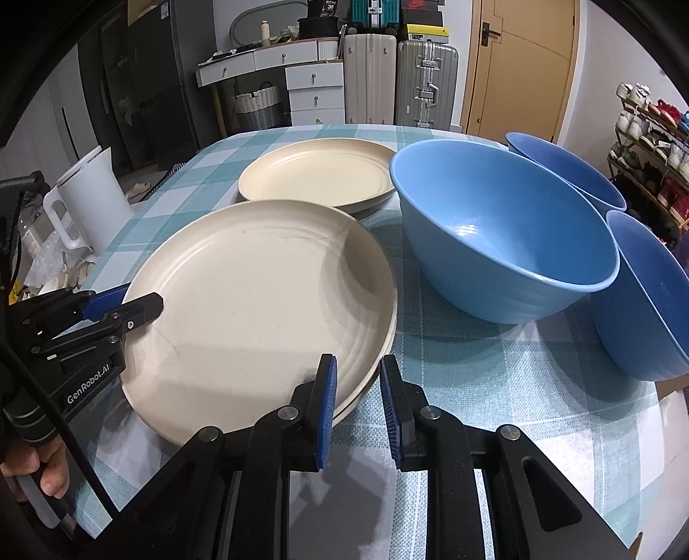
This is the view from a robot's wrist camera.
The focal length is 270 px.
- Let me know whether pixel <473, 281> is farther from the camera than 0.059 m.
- yep
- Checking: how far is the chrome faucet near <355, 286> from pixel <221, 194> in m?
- not in the image
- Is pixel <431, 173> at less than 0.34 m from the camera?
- yep
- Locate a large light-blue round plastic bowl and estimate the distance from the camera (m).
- <495, 223>, 0.230 m
